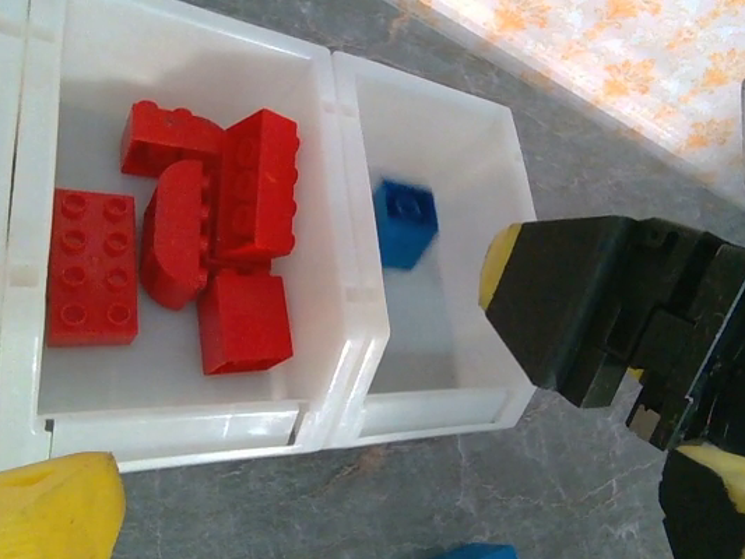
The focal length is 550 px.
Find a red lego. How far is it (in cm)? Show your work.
Position in the image: (94, 291)
Opposite edges: (92, 193), (92, 344)
Apparent size = 344 - 193 = 151 px
Physical size ≈ 6.4 cm
Distance = focal length * physical size / apparent size = 550 * 6.4 / 151 = 23.3 cm
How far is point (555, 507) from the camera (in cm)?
34.3
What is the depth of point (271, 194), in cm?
23.8
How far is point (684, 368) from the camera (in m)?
0.147
